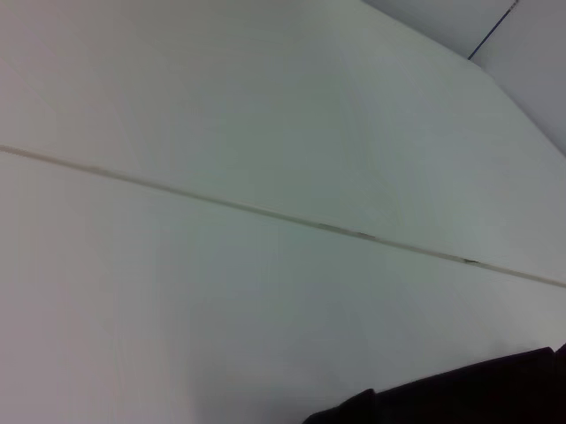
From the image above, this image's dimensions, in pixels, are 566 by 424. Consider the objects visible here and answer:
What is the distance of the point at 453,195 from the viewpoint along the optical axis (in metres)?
0.49

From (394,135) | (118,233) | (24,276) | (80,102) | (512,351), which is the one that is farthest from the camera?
(394,135)

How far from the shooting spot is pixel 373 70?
63.8 cm

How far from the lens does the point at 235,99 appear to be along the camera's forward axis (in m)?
0.39

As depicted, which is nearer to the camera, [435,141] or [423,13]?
[435,141]

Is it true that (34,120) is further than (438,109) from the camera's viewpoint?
No

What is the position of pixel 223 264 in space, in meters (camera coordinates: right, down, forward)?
(-0.026, 0.024, 0.264)

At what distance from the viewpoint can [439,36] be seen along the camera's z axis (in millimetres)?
1004

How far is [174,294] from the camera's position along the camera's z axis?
0.769ft

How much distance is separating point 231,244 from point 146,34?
19.8 centimetres

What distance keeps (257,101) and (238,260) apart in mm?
179

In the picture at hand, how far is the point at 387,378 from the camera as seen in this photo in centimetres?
27.0

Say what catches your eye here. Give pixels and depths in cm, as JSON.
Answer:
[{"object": "shirt", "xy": [478, 398], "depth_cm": 28.5}]

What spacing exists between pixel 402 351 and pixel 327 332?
0.05m

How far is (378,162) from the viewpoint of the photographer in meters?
0.45

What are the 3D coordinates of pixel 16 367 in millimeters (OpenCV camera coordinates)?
(-85, 50, 177)

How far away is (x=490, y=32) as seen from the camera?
1.02m

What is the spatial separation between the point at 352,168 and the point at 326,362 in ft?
0.65
